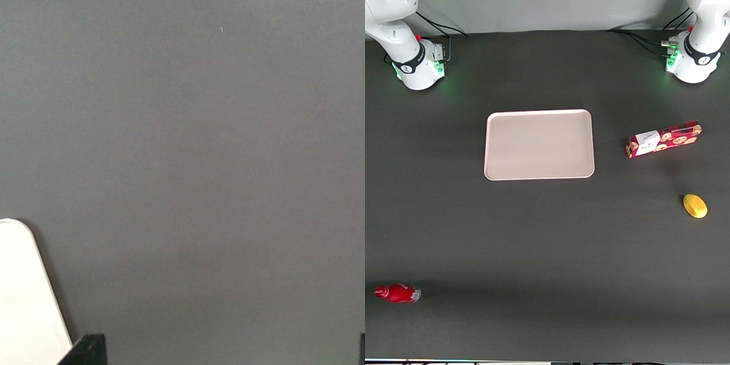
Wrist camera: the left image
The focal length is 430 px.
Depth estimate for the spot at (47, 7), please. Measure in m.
Approximately 0.591 meters
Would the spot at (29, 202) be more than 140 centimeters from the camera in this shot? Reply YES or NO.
NO
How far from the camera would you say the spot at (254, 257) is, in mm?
Approximately 621 millimeters
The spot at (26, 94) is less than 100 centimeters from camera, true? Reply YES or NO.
YES
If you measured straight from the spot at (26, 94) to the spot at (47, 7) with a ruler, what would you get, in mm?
Approximately 117 millimeters
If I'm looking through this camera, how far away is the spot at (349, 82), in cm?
Approximately 55.6 centimeters
